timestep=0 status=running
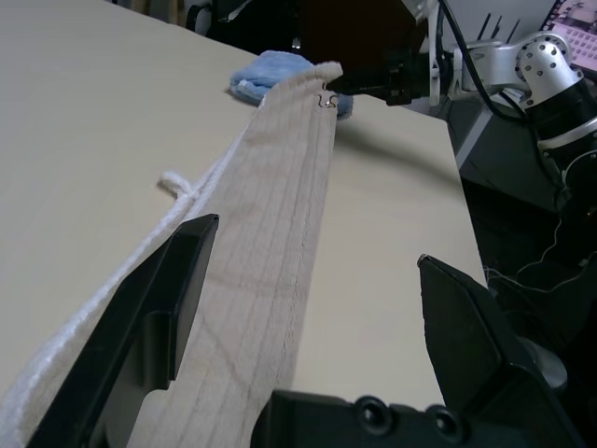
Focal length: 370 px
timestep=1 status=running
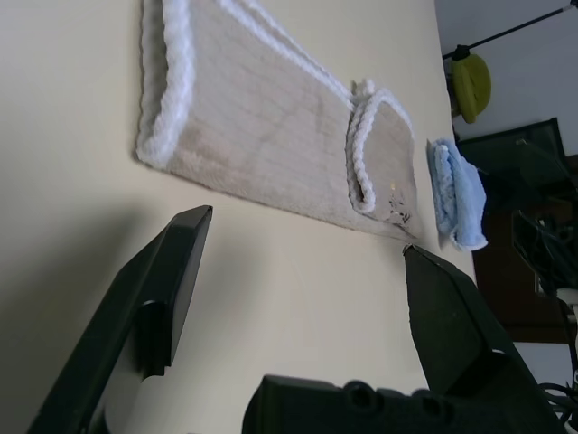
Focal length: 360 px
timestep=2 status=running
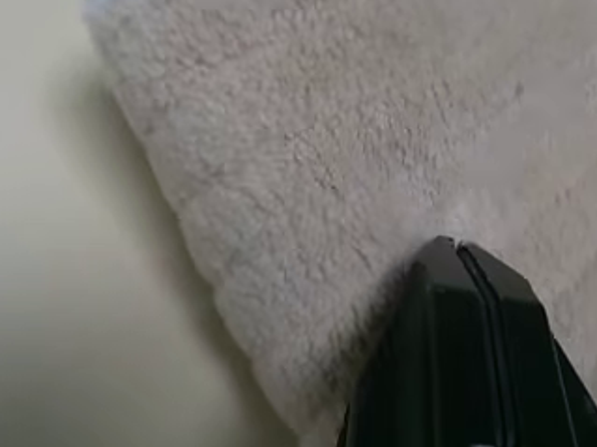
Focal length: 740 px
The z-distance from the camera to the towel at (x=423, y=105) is 17.1 cm.
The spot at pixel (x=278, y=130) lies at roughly 15.7 cm from the camera.
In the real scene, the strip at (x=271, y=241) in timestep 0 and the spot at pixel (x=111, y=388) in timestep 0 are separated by 23.1 cm, point to point.
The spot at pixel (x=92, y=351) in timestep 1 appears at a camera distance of 7.6 cm.
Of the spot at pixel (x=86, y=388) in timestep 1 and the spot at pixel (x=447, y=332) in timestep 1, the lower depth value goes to the spot at pixel (x=86, y=388) in timestep 1.
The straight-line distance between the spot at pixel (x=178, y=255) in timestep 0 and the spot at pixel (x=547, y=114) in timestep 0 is 42.3 cm.
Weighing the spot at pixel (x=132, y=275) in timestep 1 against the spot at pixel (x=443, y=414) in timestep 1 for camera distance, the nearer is the spot at pixel (x=443, y=414) in timestep 1.
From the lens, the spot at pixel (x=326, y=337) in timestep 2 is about 14.2 cm away.
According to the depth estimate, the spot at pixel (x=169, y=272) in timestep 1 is 9.6 cm from the camera.
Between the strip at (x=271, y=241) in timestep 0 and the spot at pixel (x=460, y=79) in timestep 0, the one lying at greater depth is the spot at pixel (x=460, y=79) in timestep 0.
